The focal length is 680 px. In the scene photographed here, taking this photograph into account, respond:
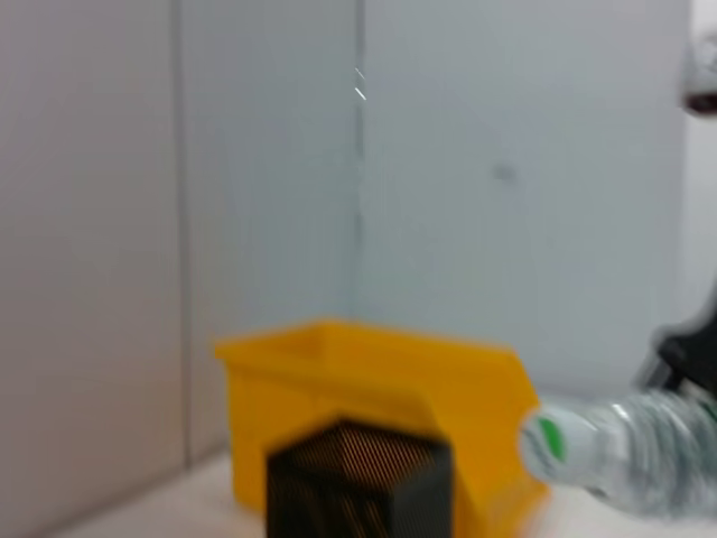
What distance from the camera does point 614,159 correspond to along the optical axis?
0.797m

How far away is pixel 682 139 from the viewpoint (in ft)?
2.530

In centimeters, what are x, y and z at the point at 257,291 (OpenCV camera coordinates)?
(-9.1, 2.0, 66.5)

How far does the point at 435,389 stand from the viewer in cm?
54.3

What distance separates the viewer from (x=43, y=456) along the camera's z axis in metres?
0.455

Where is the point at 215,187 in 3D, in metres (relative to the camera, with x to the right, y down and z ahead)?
(-0.117, -0.073, 0.594)

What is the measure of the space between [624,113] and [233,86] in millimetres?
456

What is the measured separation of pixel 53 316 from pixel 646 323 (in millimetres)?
637

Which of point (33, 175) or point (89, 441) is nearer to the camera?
point (33, 175)

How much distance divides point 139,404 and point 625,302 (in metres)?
0.558

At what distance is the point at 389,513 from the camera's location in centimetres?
30.0

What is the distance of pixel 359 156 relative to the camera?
2.811ft

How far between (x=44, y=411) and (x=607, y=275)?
2.039ft

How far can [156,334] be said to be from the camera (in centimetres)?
53.9

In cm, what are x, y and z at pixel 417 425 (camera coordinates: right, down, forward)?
(4.0, 9.3, 41.1)

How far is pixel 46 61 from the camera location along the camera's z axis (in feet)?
1.423

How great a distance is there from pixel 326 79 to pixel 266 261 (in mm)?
233

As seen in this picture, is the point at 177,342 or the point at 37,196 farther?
the point at 177,342

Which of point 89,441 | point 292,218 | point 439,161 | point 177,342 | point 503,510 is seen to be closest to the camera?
point 503,510

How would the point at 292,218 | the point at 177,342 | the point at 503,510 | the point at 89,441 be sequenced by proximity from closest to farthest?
the point at 503,510
the point at 89,441
the point at 177,342
the point at 292,218

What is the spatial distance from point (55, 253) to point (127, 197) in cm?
7.3

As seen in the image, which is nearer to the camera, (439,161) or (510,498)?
(510,498)

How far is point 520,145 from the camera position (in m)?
0.835
